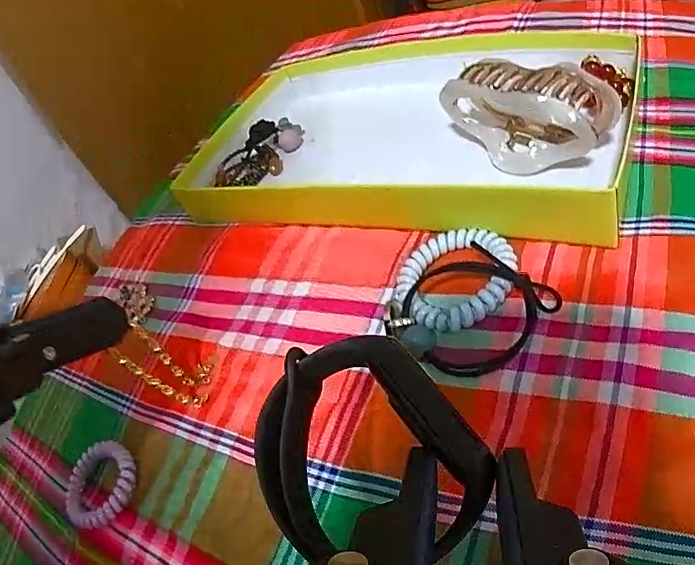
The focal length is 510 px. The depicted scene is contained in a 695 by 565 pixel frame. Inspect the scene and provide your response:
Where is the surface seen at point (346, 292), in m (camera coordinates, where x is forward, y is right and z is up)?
(0.247, 0.000, -0.005)

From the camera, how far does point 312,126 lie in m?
0.373

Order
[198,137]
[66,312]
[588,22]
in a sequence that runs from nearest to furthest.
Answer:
[66,312] < [588,22] < [198,137]

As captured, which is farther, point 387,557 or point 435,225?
point 435,225

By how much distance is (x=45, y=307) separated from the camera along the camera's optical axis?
84.8 centimetres

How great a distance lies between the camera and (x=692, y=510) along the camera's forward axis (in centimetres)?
12.2

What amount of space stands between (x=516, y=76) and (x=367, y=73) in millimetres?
170

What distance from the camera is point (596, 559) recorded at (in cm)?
6.6

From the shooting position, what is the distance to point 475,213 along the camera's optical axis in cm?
22.3

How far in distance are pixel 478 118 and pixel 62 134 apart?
1196 mm

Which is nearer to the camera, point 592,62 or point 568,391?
point 568,391

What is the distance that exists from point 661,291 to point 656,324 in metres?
0.016

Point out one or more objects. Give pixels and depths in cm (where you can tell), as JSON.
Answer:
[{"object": "yellow tray", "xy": [399, 206], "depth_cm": 24.4}, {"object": "lilac coil tie", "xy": [103, 481]}, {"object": "black bracelet", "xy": [315, 436]}, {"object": "gold chain", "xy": [173, 373]}]

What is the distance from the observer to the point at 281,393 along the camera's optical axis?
140 mm

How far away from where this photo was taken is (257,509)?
0.193 metres

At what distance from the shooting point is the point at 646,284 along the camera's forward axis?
0.180 meters

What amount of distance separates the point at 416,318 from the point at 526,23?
0.299 meters

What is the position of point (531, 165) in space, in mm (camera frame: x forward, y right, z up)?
(243, 90, 61)
